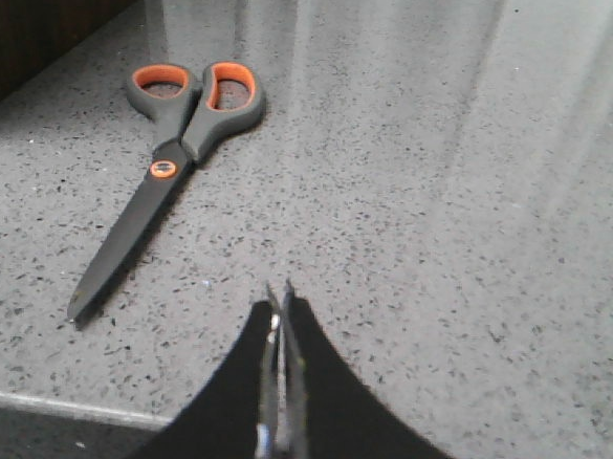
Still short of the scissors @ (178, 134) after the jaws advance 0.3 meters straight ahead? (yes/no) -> No.
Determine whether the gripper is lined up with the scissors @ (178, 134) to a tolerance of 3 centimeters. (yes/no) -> No.
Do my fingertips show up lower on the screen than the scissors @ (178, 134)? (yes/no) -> Yes.
